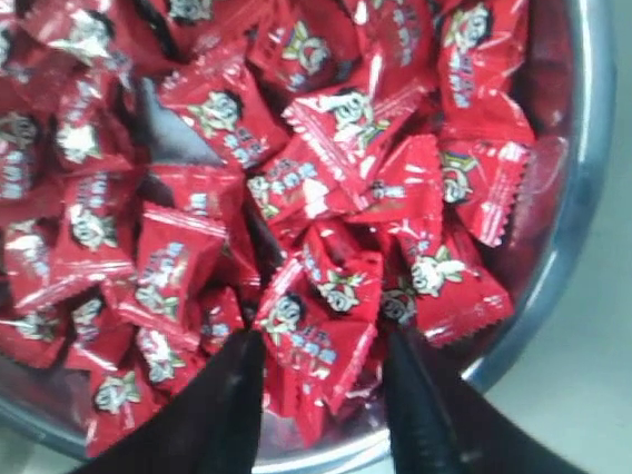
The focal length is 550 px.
Quick one: the point at (72, 266) or the point at (369, 195), which is farther out from the camera?
The point at (72, 266)
Estimate how far from the lens the red candies at (309, 142) is.
~15.6 centimeters
Could you estimate how far the point at (319, 366) is from the camera?
~16.3 centimeters
Depth comparison between the point at (117, 228) and the point at (519, 279): which is farther?
The point at (117, 228)
Report the depth value at the point at (293, 297).
~16.6 centimeters
What's the depth of the point at (440, 398) in this frame?
~8.7 centimeters
For the log: distance between the point at (117, 228) and the red candies at (309, 142)?
~6.8 centimeters
